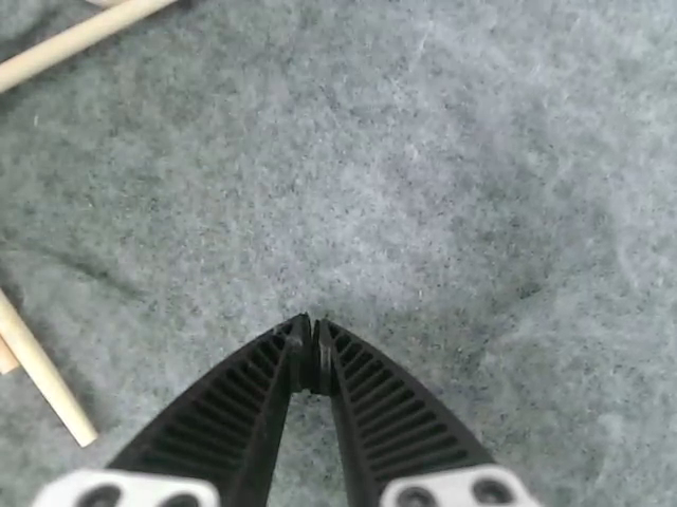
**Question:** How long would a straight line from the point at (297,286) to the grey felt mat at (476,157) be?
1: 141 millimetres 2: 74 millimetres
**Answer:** 2

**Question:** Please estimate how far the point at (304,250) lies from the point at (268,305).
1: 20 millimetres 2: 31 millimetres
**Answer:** 1

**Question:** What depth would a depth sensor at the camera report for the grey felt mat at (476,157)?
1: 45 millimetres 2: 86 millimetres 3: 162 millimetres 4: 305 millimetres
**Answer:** 3

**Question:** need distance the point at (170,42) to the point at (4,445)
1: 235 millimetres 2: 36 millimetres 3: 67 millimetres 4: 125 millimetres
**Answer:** 4

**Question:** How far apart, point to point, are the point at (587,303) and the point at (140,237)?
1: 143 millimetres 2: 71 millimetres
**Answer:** 1

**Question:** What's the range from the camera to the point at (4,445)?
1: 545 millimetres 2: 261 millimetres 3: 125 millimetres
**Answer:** 3

